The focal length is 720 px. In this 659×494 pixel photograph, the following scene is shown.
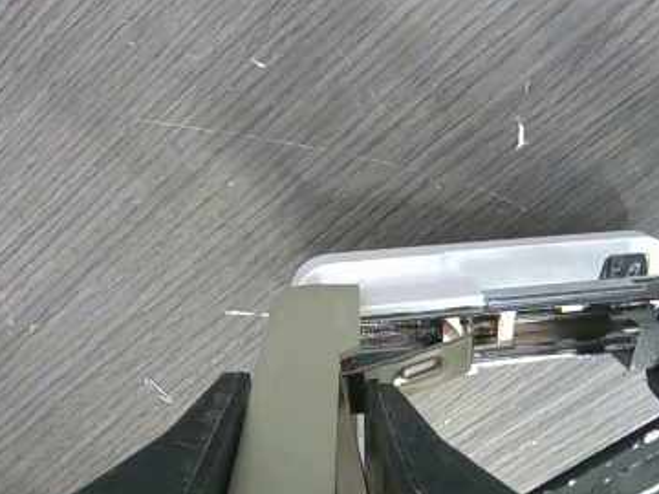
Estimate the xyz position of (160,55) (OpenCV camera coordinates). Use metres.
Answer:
(-0.042, -0.047, 0.183)

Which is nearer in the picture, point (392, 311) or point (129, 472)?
point (129, 472)

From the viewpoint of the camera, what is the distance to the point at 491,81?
19.0cm

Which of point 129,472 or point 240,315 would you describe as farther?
point 240,315

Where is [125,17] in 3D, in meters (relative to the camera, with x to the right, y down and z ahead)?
(-0.050, -0.056, 0.179)

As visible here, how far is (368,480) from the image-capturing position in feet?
0.378

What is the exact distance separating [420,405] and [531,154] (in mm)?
88

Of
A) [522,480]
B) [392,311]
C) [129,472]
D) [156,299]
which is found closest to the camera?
[129,472]

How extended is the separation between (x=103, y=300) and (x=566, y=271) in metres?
0.131

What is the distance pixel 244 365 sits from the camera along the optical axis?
22.4 centimetres

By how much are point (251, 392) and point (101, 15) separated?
0.107m

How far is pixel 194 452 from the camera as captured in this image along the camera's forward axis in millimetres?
97

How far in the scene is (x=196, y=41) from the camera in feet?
0.596

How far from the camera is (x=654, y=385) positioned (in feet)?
0.564

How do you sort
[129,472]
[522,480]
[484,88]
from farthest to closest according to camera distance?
[522,480], [484,88], [129,472]

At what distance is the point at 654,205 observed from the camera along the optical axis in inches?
8.18

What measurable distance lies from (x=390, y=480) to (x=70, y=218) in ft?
0.464

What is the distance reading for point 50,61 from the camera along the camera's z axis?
0.596 ft

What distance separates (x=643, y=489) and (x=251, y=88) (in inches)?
7.77

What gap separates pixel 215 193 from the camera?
19.9cm

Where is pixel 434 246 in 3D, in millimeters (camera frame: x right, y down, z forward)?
(28, 0, 191)

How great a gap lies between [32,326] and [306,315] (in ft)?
0.349

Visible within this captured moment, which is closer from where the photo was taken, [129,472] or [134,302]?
[129,472]
